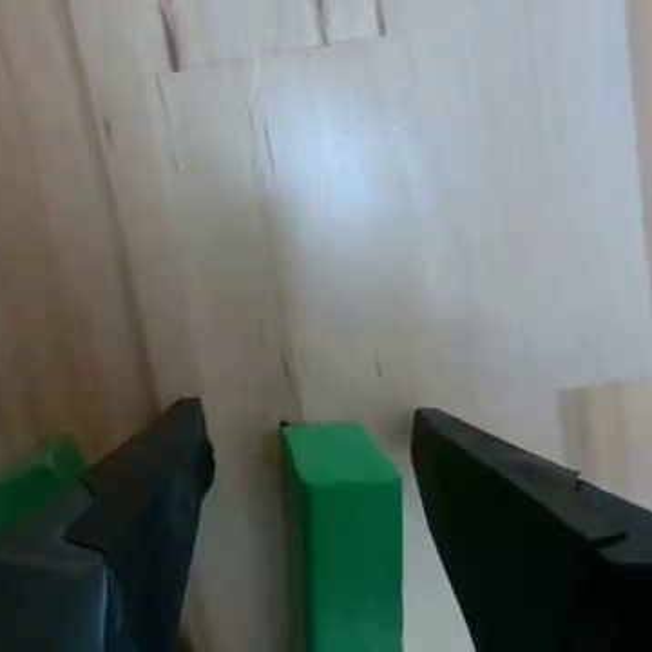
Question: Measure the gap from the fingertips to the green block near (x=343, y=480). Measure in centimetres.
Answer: 2.3 cm.

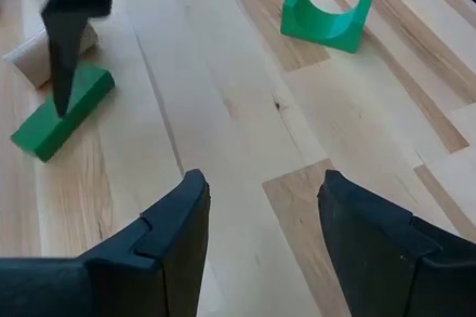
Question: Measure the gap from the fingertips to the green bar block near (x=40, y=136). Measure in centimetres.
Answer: 17.1 cm.

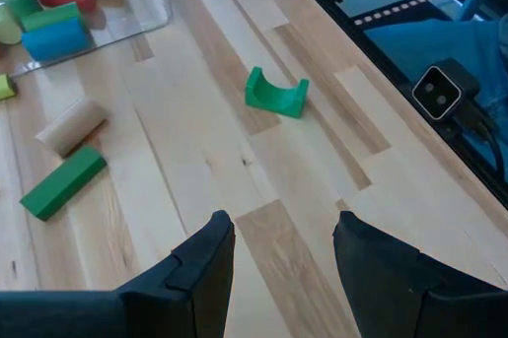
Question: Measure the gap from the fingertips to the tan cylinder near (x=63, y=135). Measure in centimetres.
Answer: 26.8 cm.

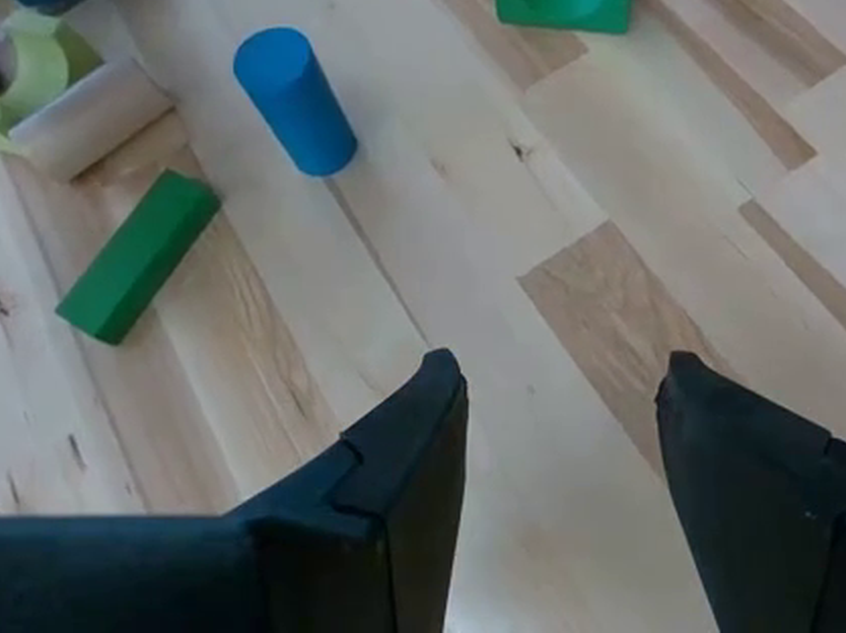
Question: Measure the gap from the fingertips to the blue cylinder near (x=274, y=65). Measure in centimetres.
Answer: 18.2 cm.

